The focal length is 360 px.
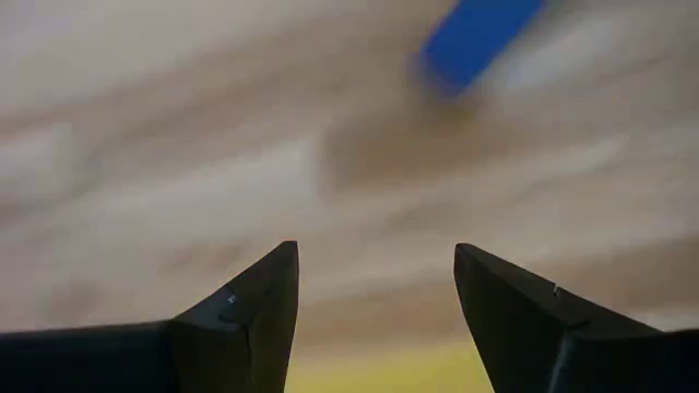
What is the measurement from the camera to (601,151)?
157 millimetres

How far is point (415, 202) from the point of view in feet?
0.60

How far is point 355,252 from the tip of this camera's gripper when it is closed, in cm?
9.2

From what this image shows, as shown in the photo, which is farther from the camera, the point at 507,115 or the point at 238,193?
the point at 238,193

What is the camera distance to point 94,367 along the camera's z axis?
0.04m

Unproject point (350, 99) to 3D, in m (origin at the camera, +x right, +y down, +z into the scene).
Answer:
(-0.003, -0.046, 0.168)

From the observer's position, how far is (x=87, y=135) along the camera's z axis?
0.658ft

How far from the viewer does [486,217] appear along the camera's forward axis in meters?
0.18

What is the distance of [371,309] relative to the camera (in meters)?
0.21

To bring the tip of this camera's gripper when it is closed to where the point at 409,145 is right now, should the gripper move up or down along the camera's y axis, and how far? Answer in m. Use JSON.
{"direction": "up", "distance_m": 0.043}

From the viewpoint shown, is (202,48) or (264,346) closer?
(264,346)

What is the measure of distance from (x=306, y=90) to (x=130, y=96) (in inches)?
3.85

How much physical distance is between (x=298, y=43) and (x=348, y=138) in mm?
49

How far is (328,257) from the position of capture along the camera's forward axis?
0.20m

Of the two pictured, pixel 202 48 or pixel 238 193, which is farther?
pixel 238 193

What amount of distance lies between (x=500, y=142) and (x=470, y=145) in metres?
0.01

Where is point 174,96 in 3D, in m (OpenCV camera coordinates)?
(-0.094, -0.052, 0.182)

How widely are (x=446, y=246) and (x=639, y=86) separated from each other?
0.11 meters

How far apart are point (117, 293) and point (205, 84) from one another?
16.8cm

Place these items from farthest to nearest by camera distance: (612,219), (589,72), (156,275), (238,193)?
(156,275) > (238,193) > (612,219) > (589,72)

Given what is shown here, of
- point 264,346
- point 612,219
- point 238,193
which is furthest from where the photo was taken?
point 238,193

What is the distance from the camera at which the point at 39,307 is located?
0.870 feet

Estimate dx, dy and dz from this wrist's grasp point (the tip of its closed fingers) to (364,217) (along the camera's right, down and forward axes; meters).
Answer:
(-0.006, -0.007, 0.081)

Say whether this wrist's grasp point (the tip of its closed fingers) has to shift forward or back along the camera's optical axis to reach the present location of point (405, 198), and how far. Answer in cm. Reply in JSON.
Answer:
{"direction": "forward", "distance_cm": 7.3}

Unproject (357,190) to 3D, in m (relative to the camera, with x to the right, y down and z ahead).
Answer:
(0.001, -0.003, 0.185)

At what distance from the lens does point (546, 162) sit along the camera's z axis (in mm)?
163

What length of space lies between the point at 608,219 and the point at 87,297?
33.1 cm
